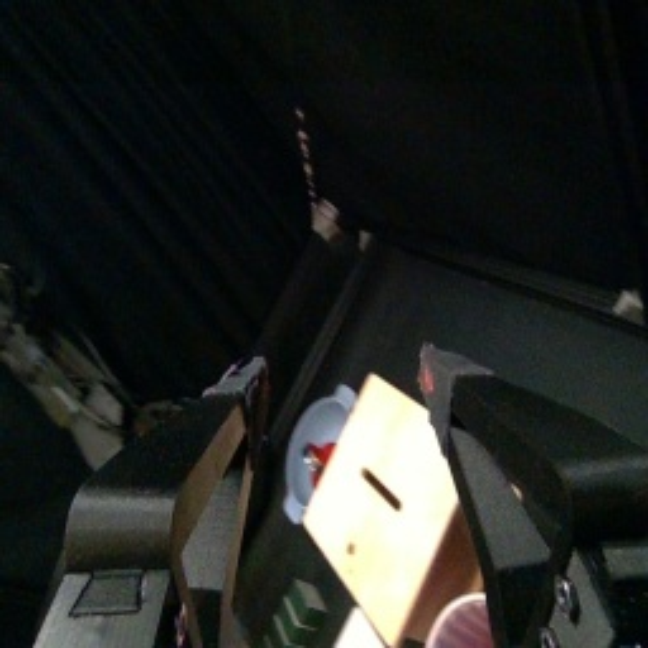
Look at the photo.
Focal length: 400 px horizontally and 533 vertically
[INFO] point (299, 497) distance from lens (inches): 22
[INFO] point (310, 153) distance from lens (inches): 27
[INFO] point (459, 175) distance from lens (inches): 18
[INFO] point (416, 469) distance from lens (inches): 15
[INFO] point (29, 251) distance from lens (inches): 24
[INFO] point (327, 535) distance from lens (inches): 17
